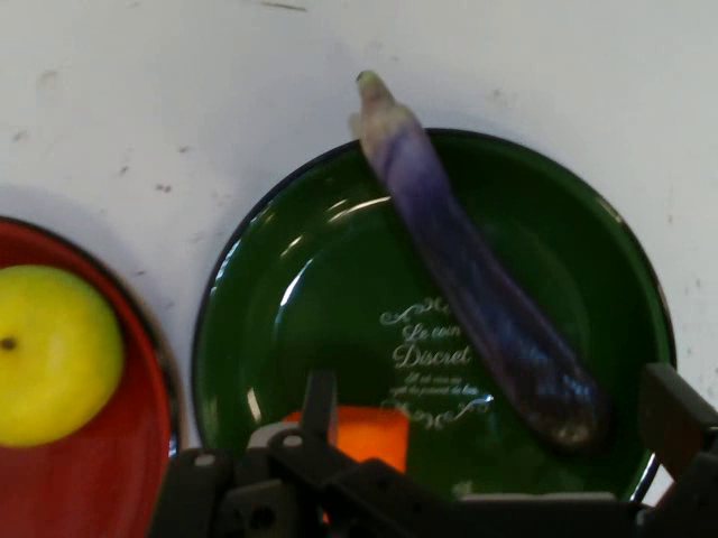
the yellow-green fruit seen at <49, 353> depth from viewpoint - 0.31 metres
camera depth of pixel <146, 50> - 0.39 metres
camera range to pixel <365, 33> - 0.38 metres
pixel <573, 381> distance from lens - 0.31 metres
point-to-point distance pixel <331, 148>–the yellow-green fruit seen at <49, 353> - 0.18 metres
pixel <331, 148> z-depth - 0.37 metres
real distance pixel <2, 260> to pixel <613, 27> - 0.35 metres
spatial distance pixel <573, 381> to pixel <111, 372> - 0.22 metres
